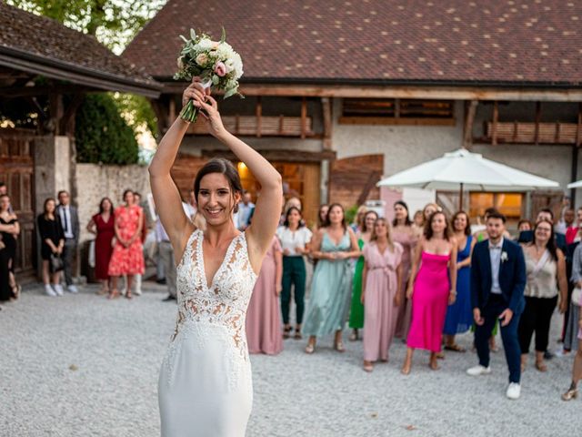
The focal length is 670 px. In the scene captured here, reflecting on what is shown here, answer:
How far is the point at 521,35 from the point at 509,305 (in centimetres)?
1501

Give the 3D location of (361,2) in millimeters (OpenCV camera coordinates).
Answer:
(2214, -6784, 21016)

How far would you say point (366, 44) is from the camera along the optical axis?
63.2 ft

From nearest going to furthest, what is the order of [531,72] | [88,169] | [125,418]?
[125,418], [88,169], [531,72]

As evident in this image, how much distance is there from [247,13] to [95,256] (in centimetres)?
1119

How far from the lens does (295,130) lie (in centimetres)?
1844

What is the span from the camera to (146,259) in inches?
567

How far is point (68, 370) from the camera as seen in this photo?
7.00 meters

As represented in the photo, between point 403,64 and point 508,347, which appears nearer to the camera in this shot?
point 508,347

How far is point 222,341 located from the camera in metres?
2.88

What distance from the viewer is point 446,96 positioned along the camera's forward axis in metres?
17.8

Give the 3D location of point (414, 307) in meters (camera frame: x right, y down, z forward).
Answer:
(1.40, 1.01, 7.60)

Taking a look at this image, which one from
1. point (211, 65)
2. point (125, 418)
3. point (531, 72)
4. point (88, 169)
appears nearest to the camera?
point (211, 65)

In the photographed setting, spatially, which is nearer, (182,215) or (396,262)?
(182,215)

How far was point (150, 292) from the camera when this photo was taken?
476 inches

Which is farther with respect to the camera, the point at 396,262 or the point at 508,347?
the point at 396,262

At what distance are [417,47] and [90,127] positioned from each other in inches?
370

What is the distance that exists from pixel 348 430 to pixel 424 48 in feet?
50.5

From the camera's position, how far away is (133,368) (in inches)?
282

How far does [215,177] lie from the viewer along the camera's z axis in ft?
9.41

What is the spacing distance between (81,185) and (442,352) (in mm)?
8818

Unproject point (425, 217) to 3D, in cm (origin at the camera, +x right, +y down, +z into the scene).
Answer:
(197, -2, 982)

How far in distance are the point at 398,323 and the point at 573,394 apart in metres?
2.88
